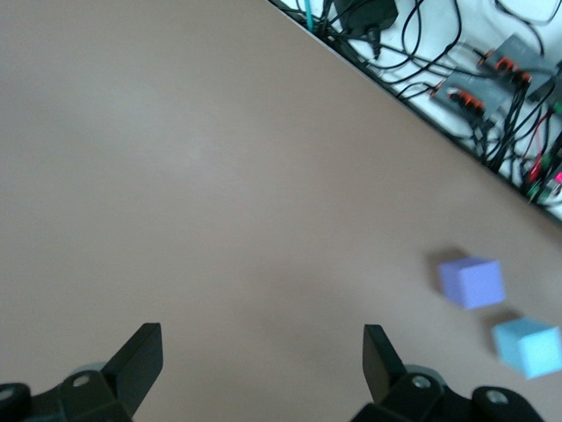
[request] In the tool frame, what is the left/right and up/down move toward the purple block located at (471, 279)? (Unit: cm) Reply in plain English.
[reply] Aligning the claw with the purple block located at (471, 279) in the tool frame takes 28.6cm right and 6.1cm down.
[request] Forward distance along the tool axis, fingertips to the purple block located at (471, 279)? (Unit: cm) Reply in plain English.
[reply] Along where the gripper points, the separation between its tips and the purple block located at (471, 279) is 33.0cm.
